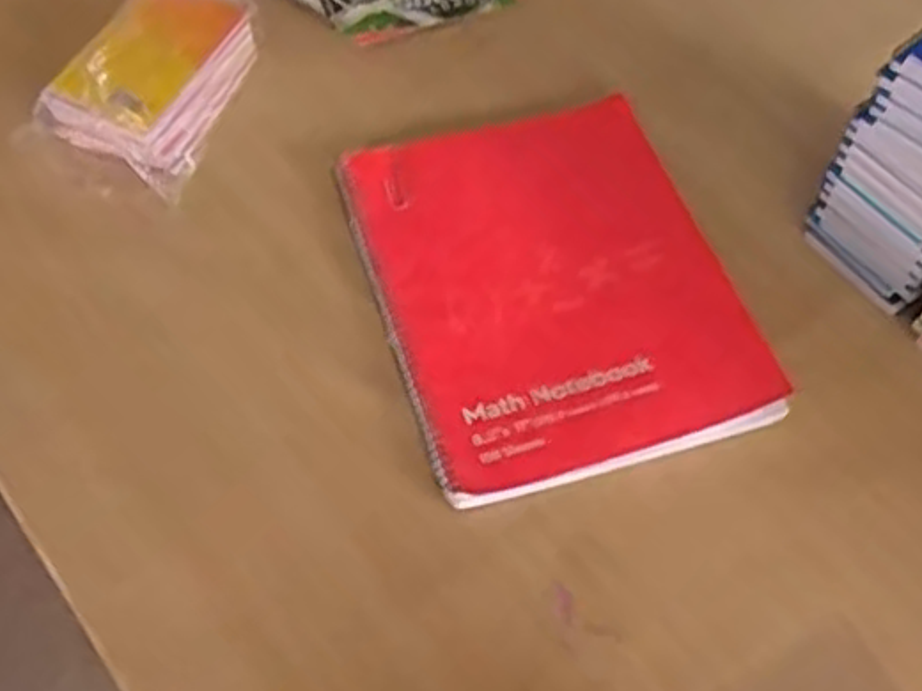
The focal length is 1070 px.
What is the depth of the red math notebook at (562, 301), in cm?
67.8
